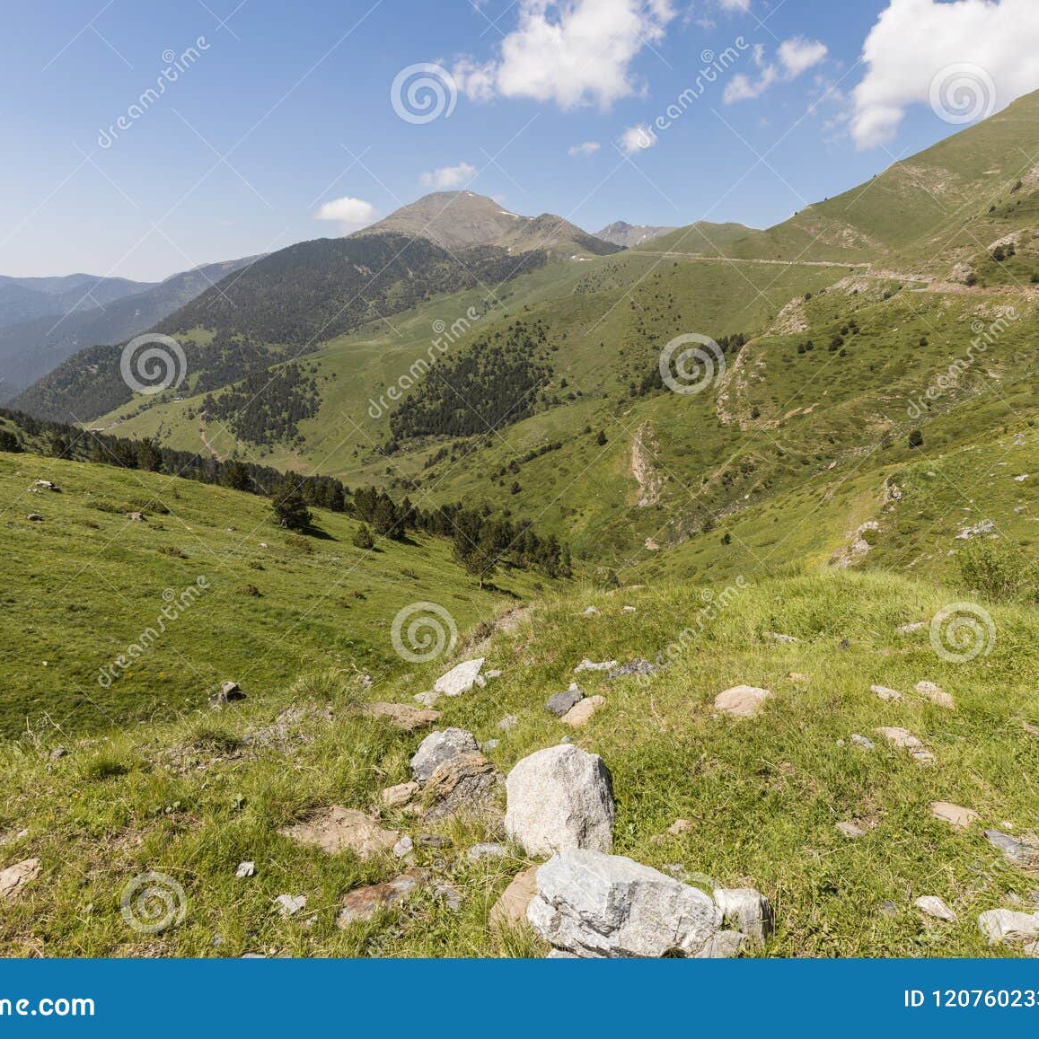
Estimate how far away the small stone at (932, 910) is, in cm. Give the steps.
Edges: (915, 899), (956, 918)
Physical size ≈ 38.6 cm
Apparent size = √((956 - 915)² + (918 - 899)²) = 45 px
Focal length ≈ 540 px
Depth = focal length × physical size / apparent size = 540 × 38.6 / 45 = 463.2 cm
